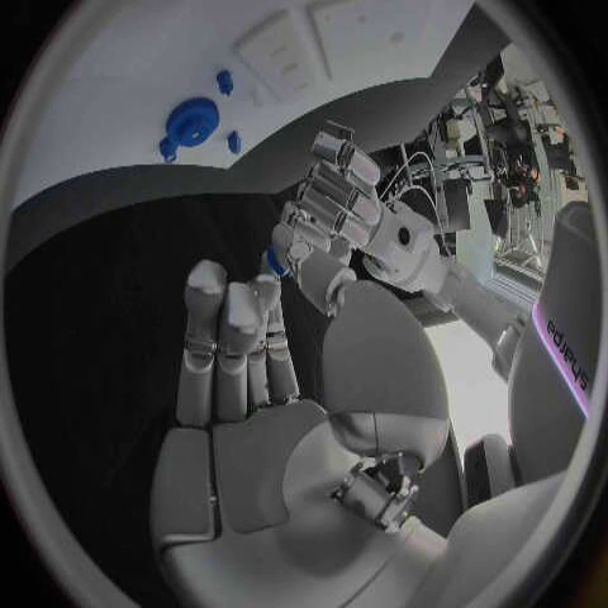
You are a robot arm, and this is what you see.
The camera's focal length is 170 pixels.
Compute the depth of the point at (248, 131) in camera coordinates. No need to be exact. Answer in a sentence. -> That's 20cm.
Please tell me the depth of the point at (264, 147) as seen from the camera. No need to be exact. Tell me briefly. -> Maybe 28cm.
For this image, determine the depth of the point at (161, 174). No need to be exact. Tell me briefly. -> Maybe 18cm.
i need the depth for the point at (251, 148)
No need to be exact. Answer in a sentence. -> I'd say 26cm.
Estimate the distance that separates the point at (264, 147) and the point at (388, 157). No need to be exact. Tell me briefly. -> roughly 125cm
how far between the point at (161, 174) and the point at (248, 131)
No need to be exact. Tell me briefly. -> Around 15cm.
